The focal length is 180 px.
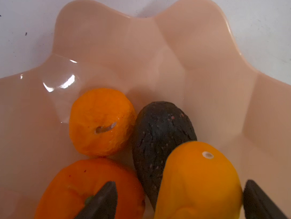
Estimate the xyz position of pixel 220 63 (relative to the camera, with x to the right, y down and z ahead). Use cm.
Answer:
(6.1, -3.5, 13.4)

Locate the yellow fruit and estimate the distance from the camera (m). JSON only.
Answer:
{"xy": [196, 211], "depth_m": 0.084}

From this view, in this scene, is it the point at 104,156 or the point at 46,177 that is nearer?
the point at 104,156

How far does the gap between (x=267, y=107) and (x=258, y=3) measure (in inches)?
4.59

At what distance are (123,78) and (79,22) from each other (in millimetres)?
57

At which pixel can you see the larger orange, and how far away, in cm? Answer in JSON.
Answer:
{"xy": [68, 198], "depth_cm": 12.6}

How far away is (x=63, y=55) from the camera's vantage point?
16.2 cm

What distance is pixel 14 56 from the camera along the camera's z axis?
24.6 centimetres

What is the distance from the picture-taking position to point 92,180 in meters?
0.127

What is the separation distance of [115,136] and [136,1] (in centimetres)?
14.8

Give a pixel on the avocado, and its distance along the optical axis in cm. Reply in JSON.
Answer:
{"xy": [159, 133], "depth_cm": 12.5}

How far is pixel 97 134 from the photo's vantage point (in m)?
0.148

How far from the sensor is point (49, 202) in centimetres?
13.2

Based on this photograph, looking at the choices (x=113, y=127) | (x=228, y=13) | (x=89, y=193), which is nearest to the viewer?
(x=89, y=193)

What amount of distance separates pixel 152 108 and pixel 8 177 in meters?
0.130

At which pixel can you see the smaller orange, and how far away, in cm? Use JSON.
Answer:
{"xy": [101, 122], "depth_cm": 14.7}

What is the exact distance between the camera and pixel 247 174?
0.137 m

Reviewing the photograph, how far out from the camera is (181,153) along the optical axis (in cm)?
10.1

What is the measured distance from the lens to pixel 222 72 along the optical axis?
5.40 inches

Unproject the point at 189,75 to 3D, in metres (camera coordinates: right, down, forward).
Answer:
(0.041, -0.030, 0.160)

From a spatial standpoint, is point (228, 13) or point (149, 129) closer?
point (149, 129)
